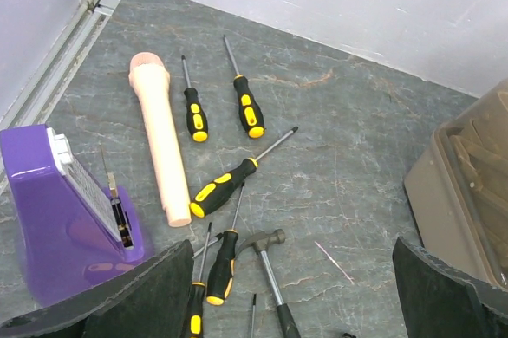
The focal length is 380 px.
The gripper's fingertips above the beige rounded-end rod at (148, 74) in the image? no
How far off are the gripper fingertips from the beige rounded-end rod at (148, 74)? 40.0 centimetres
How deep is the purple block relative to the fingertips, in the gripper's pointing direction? 7.3 centimetres
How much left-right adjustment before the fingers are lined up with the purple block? left: 17.2 centimetres
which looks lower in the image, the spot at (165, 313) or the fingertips the spot at (165, 313)
